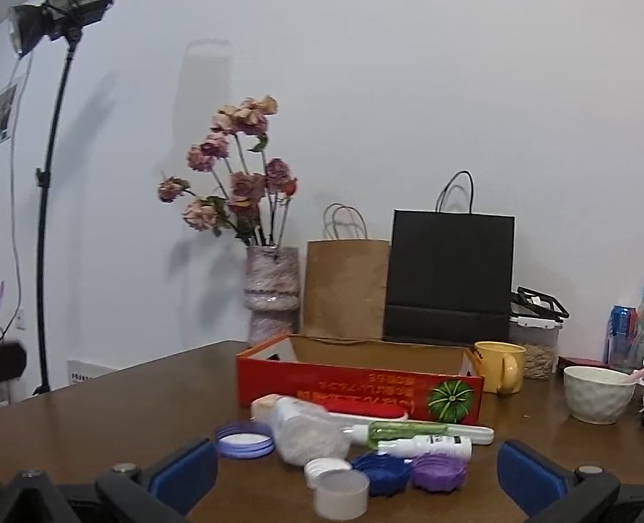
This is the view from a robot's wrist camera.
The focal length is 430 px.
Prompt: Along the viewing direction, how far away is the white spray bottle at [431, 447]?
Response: Close to 15.2 in.

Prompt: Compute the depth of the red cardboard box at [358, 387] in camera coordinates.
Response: About 20.3 in from the camera.

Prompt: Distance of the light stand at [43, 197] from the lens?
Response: Approximately 37.6 in.

